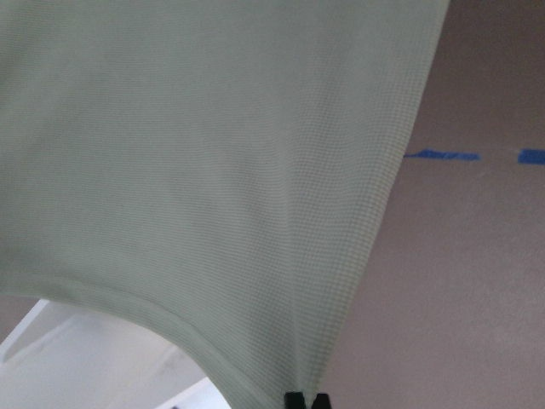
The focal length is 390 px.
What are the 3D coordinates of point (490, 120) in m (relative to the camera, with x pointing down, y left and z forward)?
(-0.055, -0.144, 0.261)

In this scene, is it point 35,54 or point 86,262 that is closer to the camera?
point 86,262

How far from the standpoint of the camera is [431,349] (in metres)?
0.326

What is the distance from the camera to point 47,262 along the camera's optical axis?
0.309 meters

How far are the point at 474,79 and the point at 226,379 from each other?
0.774 ft

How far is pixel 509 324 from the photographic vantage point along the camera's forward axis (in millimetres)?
296

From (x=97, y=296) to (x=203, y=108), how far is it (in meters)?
0.153

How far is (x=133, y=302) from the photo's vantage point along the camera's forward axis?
0.856 feet

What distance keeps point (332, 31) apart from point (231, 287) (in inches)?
6.18

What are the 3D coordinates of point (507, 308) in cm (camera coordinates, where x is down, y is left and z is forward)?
(7.9, -17.5, 29.3)

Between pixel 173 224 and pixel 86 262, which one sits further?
pixel 86 262

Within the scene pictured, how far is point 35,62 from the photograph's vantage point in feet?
1.127

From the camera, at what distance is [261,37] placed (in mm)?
264

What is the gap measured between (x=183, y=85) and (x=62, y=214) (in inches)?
5.55

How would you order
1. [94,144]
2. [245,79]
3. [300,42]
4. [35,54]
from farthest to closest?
[35,54], [94,144], [245,79], [300,42]

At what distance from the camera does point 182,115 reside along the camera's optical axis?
28.5 cm

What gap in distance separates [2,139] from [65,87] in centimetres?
7.8

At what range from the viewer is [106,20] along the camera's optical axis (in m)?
0.321

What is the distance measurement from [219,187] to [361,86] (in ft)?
0.337

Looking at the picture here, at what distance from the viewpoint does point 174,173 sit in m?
0.275

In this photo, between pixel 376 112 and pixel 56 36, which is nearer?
pixel 376 112

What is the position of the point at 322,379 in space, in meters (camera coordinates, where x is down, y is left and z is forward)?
(0.070, -0.019, 0.157)

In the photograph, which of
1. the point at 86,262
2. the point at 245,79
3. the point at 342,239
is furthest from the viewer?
the point at 86,262
